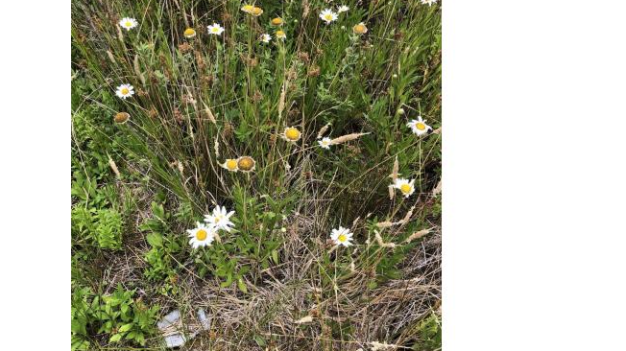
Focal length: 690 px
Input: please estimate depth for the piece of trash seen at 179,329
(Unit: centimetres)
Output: 139.3 centimetres
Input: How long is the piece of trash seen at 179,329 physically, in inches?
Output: 3.9 inches
